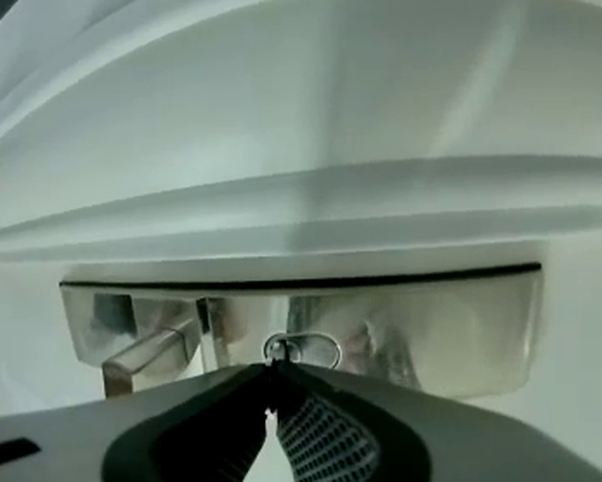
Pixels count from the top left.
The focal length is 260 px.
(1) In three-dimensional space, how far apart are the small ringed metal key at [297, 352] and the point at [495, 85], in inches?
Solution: roughly 5.6 inches
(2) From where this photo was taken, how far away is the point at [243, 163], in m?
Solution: roughly 0.092 metres
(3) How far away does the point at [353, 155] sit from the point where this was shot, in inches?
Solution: roughly 3.4 inches
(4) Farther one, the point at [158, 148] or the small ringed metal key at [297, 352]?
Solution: the small ringed metal key at [297, 352]
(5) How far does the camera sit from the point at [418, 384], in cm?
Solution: roughly 12.4 centimetres
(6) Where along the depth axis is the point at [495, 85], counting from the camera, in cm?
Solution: roughly 6.9 centimetres
